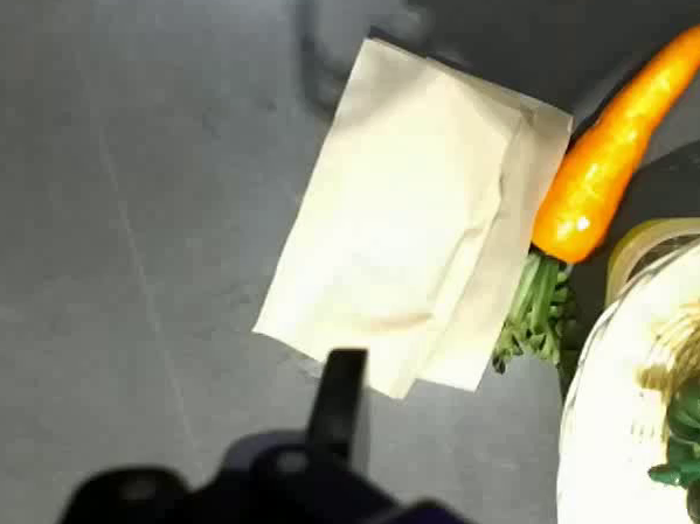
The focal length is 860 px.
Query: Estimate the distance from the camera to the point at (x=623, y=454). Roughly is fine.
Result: 37 centimeters
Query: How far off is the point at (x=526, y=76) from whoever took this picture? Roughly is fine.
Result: 43 centimeters
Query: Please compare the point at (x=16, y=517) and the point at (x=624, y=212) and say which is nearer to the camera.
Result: the point at (x=624, y=212)
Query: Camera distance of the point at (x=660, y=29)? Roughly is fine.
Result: 41 centimeters
